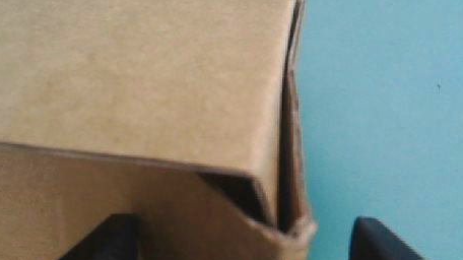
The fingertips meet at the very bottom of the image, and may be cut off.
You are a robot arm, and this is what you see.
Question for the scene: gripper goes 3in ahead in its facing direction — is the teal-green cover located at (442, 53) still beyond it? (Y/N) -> Y.
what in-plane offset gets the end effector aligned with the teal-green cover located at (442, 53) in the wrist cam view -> 4.0in to the right / 0.6in up.
